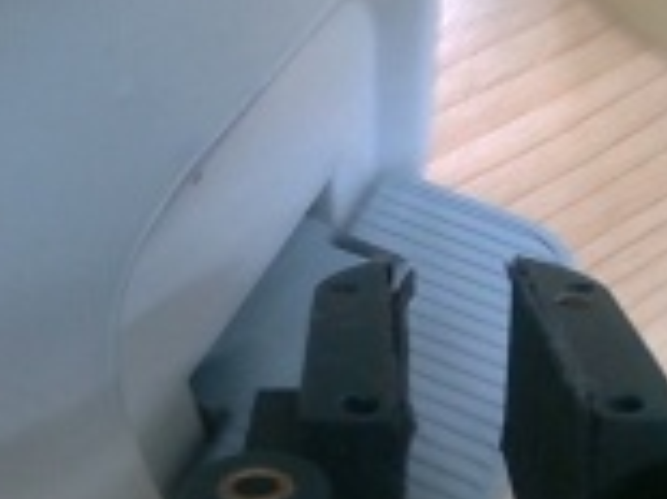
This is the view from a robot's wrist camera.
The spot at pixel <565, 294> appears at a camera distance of nine centimetres.
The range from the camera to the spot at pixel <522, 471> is nine centimetres.
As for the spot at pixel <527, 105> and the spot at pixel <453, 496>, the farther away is the spot at pixel <527, 105>.
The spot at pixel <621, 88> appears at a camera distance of twenty centimetres.
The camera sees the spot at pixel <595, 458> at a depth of seven centimetres.
